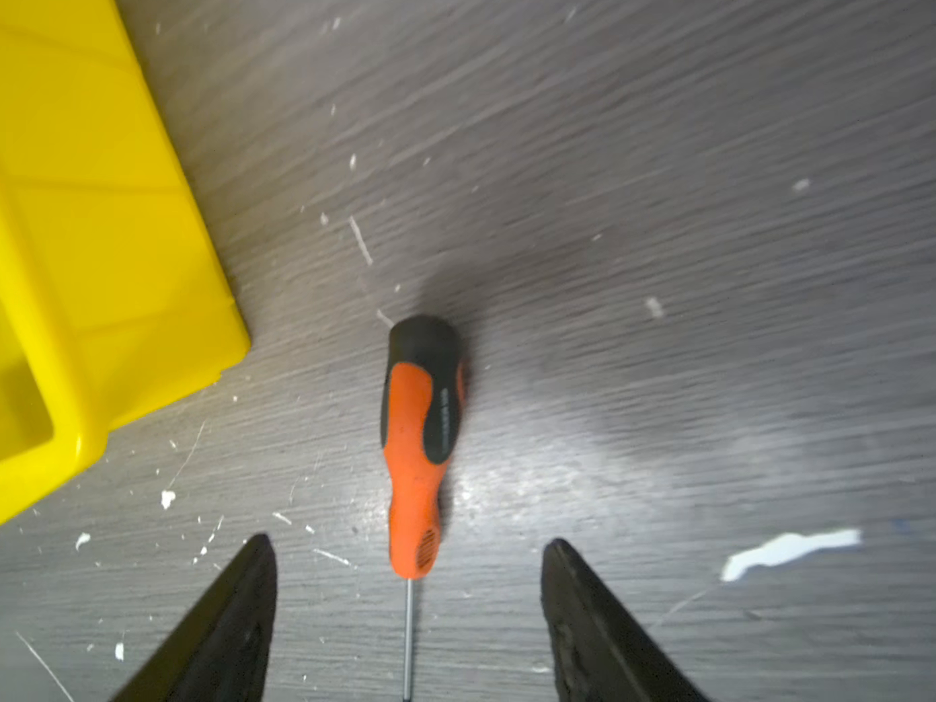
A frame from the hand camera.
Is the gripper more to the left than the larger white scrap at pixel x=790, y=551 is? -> Yes
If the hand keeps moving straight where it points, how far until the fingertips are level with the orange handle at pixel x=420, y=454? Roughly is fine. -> Something like 4 centimetres.
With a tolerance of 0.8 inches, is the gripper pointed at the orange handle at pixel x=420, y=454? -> Yes
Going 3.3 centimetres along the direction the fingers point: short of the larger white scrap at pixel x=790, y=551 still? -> No
